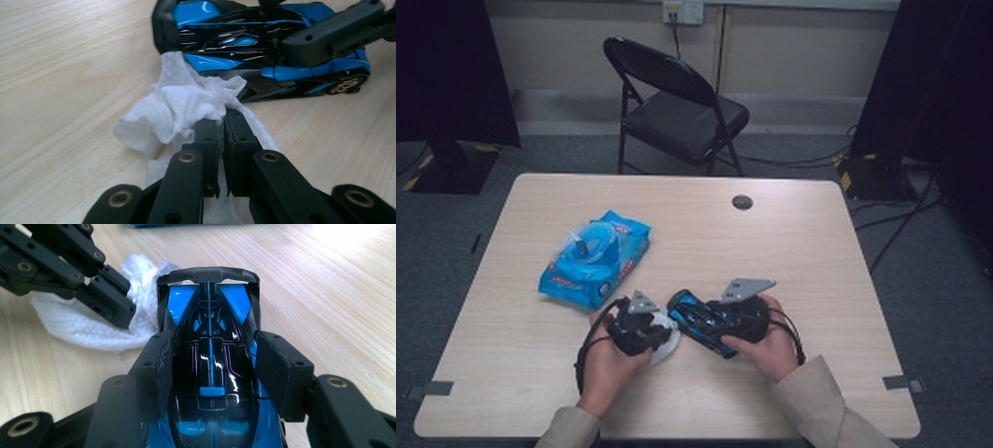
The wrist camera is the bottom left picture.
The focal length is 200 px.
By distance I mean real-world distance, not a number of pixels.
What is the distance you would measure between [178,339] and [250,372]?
3.7 cm

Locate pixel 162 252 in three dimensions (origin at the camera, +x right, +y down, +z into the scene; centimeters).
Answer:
(-3.7, -8.7, 21.1)

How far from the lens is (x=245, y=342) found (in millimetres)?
97

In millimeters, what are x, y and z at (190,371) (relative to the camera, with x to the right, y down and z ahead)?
(-3, 16, 89)

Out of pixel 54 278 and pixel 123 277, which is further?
pixel 123 277

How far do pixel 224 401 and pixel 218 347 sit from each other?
0.02m

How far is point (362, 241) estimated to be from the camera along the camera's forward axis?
8.25 inches

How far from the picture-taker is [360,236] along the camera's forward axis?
0.703 feet

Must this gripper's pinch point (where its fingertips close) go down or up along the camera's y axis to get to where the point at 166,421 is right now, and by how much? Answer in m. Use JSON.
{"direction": "down", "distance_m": 0.029}

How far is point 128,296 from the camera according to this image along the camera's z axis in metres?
0.13

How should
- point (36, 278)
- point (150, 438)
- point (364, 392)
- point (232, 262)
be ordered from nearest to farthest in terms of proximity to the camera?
point (150, 438)
point (36, 278)
point (364, 392)
point (232, 262)

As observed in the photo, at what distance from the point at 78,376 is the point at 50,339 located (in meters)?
0.04

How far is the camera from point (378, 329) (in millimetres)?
151

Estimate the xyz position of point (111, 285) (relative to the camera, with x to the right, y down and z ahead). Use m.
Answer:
(-0.055, -0.032, 0.130)

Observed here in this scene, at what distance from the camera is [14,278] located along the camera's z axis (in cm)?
9.9

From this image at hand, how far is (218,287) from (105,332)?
0.08 metres

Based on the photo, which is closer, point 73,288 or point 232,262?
point 73,288

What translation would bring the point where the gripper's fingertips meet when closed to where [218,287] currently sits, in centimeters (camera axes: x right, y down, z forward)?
(0.4, -3.7, 1.5)

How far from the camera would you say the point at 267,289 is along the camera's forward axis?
17.7 cm

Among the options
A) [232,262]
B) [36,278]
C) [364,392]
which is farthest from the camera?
[232,262]

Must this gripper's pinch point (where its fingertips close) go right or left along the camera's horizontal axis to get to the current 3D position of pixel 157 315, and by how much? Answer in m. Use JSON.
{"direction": "left", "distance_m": 0.033}

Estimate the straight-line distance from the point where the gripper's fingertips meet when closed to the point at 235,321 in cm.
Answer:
1.9

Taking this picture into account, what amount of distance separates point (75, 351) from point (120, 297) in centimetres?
5.8

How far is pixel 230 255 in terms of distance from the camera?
0.20 metres

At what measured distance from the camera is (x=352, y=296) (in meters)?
0.17

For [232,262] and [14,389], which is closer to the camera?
[14,389]

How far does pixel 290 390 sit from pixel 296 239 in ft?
0.67
